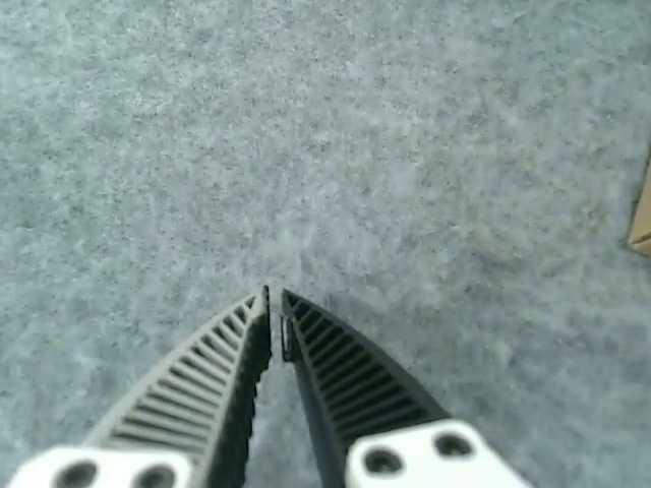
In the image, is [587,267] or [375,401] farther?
[587,267]

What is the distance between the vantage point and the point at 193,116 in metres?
0.187

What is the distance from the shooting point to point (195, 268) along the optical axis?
0.543ft

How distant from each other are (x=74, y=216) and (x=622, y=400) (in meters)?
0.202

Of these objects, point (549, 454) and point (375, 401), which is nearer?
point (375, 401)

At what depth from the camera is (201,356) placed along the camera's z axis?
10.2 cm

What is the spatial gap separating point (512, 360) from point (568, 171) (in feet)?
0.251

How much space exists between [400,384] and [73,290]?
128 millimetres

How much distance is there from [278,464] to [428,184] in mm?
111

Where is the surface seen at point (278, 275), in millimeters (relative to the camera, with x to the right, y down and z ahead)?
(-16, 10, 165)

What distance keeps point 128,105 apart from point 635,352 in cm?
21.0

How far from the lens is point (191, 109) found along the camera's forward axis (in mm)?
188

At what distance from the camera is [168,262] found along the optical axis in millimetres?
167

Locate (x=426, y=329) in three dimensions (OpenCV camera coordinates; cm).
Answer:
(3.6, 2.9, 15.8)

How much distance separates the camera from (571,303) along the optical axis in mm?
161

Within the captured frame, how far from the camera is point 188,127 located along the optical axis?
7.29 inches

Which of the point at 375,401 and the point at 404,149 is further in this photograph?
the point at 404,149

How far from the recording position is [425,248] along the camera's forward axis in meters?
0.168

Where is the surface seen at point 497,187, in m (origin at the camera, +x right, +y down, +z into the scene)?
(0.066, -0.022, 0.175)

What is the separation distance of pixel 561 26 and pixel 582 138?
0.054m

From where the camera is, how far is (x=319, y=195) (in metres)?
0.174
